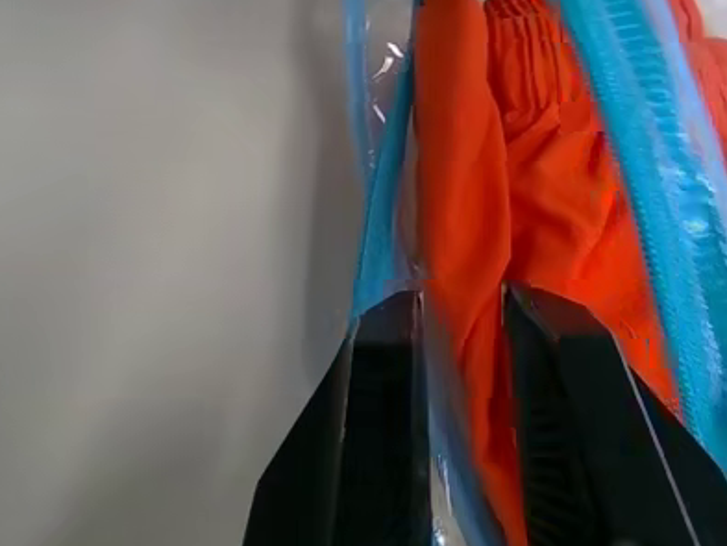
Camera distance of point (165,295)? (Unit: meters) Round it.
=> 0.15 m
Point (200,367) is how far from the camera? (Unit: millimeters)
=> 148 mm
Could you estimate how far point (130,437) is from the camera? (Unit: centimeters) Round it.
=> 14 cm
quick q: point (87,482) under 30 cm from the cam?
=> yes
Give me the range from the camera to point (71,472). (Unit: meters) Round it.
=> 0.13 m
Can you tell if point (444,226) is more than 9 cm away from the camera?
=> yes
